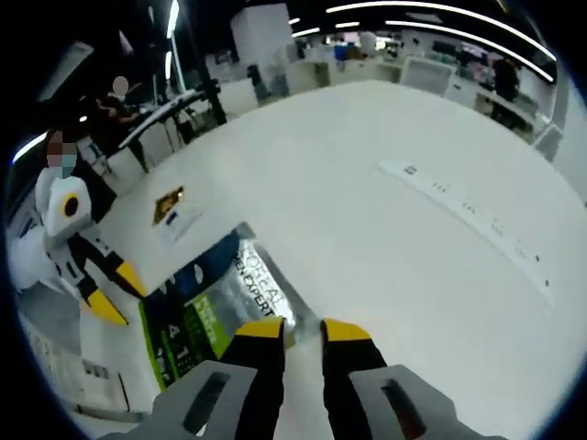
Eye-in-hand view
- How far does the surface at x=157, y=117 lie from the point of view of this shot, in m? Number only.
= 0.352
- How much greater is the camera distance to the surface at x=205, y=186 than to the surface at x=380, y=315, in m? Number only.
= 0.139
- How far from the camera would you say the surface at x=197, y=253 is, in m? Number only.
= 0.178
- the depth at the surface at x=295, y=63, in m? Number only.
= 2.419
